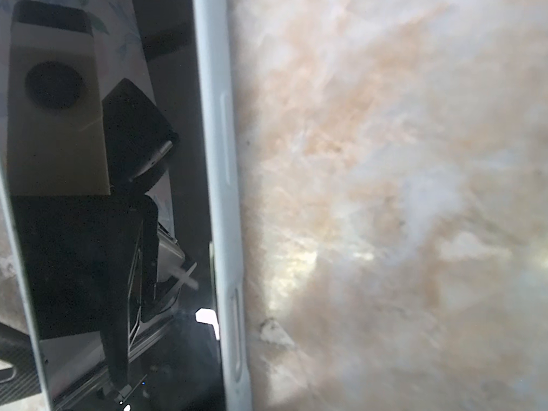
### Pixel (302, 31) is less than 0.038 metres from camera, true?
Nope

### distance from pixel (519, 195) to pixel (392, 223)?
Approx. 20 millimetres

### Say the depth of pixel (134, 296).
Approx. 90 millimetres

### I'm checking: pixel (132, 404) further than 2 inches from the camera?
Yep

